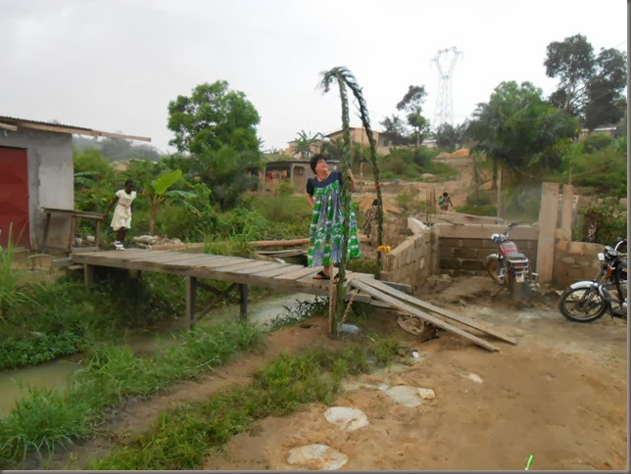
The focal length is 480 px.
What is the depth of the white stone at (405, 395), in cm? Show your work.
Edge pixels: (385, 393), (421, 398)
True span ≈ 30.0 cm
Span in pixels = √((421 - 385)² + (398 - 393)²) = 36 px
Distance = focal length × true span / span in pixels = 480 × 30.0 / 36 = 400.0 cm
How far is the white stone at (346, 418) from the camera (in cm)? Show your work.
Edge pixels: (324, 416), (368, 421)
True span ≈ 32.5 cm
Span in pixels = √((368 - 324)² + (421 - 416)²) = 44 px
Distance = focal length × true span / span in pixels = 480 × 32.5 / 44 = 354.5 cm
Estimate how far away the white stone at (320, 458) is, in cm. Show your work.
Edge pixels: (286, 456), (347, 456)
True span ≈ 37.1 cm
Span in pixels = 347 - 286 = 61 px
Distance = focal length × true span / span in pixels = 480 × 37.1 / 61 = 291.9 cm
